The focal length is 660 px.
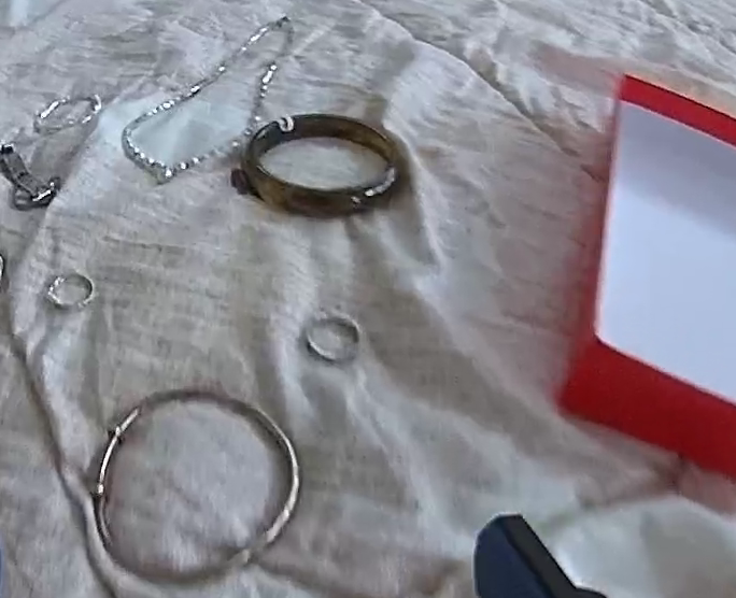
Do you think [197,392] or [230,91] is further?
[230,91]

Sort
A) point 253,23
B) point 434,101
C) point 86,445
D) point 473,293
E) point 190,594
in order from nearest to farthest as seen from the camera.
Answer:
point 190,594 < point 86,445 < point 473,293 < point 434,101 < point 253,23

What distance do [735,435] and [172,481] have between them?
0.191 metres

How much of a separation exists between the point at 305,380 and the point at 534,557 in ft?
0.470

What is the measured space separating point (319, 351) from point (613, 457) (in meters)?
0.112

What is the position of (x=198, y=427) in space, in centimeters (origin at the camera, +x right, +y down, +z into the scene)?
(-5.6, 4.3, 21.4)

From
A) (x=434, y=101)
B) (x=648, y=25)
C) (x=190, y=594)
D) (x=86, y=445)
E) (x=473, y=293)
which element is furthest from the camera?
(x=648, y=25)

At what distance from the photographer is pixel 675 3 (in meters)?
0.559

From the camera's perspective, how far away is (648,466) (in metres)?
0.213

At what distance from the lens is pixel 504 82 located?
0.373 meters

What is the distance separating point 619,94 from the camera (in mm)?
334

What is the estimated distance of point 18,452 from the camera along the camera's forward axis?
20.3cm

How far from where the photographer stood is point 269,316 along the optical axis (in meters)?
0.246

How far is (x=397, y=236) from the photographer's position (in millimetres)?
276

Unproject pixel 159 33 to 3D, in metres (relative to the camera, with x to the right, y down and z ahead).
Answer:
(-0.132, -0.179, 0.400)

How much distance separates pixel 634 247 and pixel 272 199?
169 millimetres

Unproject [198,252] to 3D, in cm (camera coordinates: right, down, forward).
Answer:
(-6.9, -2.0, 26.4)

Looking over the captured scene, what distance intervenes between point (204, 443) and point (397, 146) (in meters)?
0.175

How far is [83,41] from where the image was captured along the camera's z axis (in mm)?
396

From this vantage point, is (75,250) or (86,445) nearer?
(86,445)

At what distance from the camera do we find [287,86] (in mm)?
357

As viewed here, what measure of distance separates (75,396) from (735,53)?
576 millimetres

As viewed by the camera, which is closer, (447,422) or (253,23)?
(447,422)
